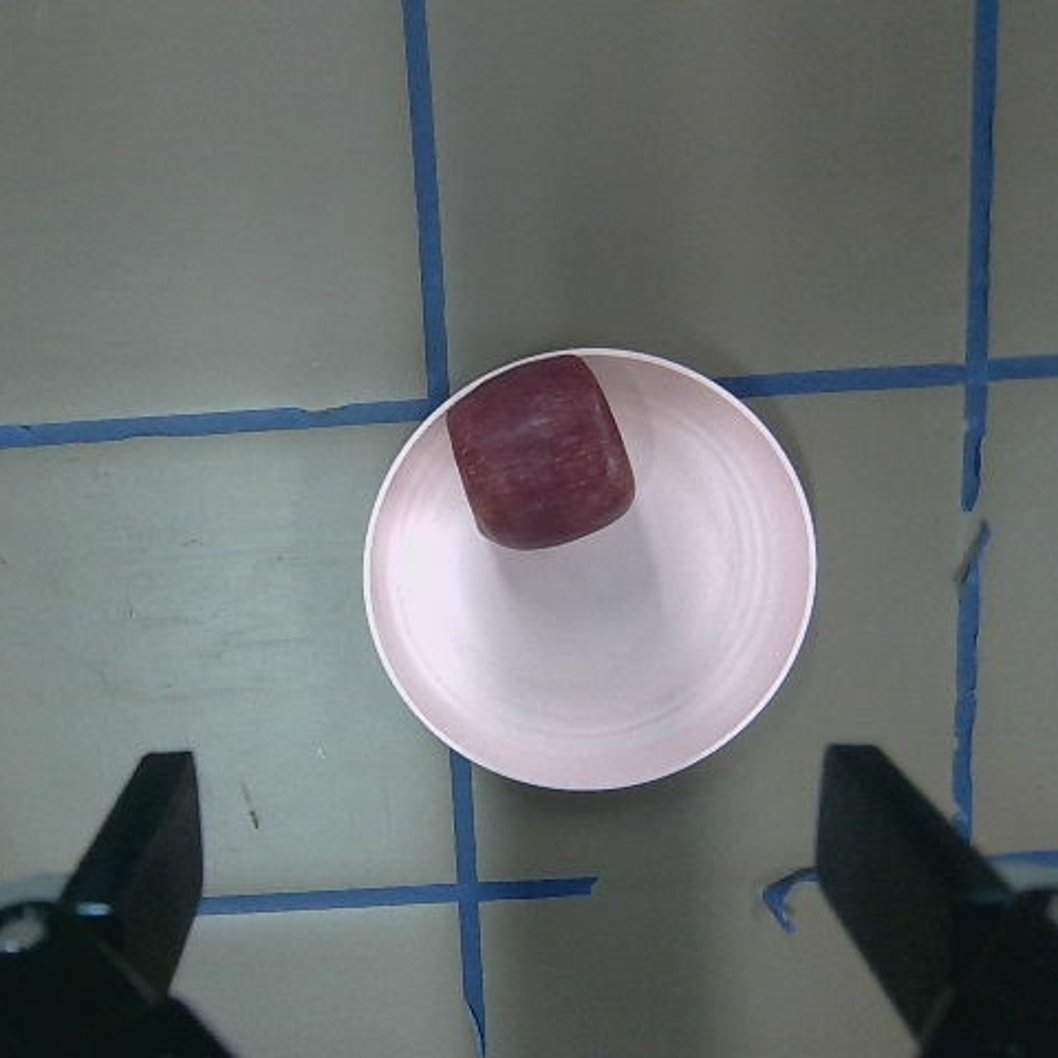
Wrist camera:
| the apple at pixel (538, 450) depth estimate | 39cm. |
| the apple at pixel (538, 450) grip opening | 6cm. |
